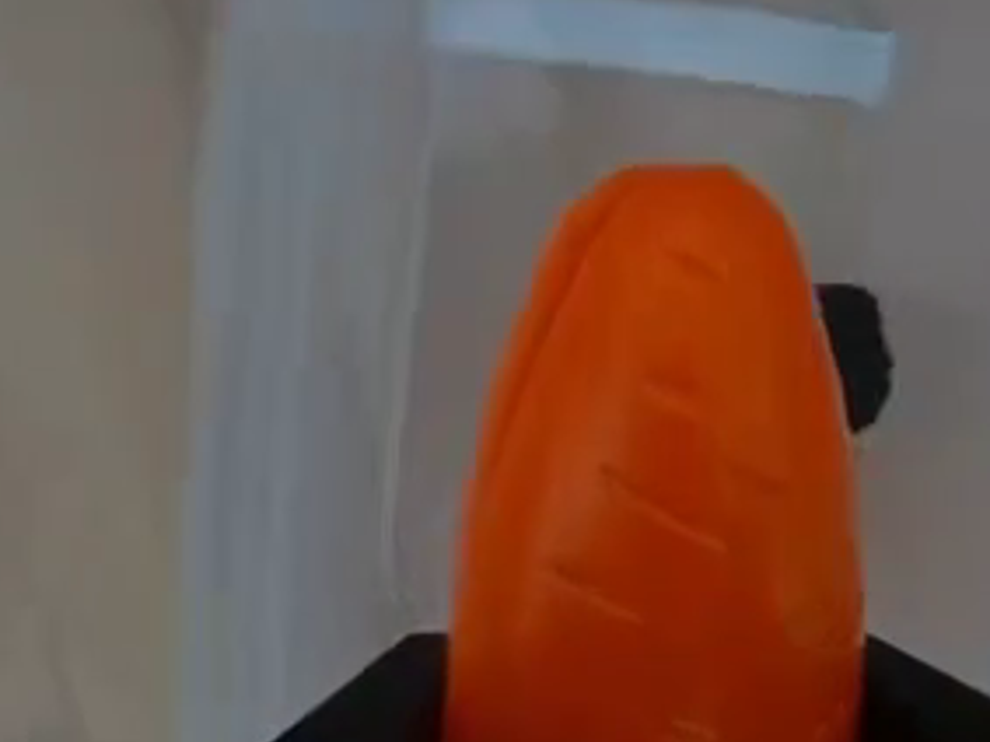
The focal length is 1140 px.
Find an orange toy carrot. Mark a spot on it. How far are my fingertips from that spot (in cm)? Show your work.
Where the fingertips would meet: at (644, 702), depth ~ 11.0 cm
Orange toy carrot: at (655, 565), depth ~ 8.6 cm
Forward = object depth - fingertip depth = 8.6 - 11.0 = -2.4 cm
Right of the fingertips ~ -0.1 cm
Down from the fingertips ~ -1.4 cm
Straight-line distance = sqrt(forward**2 + right**2 + down**2) = sqrt((-2.4)**2 + (-0.1)**2 + (-1.4)**2) = 2.8 cm
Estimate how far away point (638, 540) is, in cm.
8.5
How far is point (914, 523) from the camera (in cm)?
22.4
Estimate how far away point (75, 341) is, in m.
0.197
